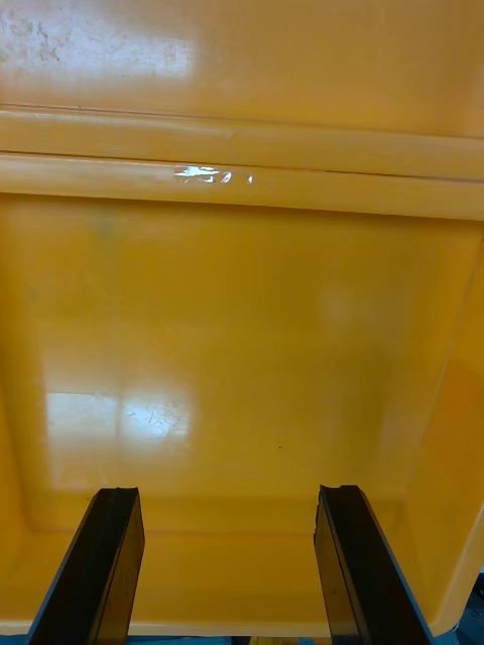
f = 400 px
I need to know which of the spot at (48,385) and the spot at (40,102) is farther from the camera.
spot at (48,385)
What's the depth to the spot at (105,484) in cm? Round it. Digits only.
30
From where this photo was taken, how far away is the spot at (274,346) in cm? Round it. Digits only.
26
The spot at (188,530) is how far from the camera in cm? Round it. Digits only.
32
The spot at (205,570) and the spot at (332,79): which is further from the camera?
spot at (205,570)
